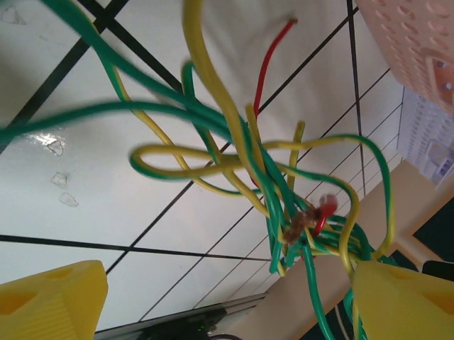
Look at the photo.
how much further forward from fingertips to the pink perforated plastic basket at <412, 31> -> 7.8 centimeters
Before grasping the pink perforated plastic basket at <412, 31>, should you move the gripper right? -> Yes
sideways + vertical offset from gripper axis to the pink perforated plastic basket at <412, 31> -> 8.6 centimeters to the right / 7.3 centimeters up
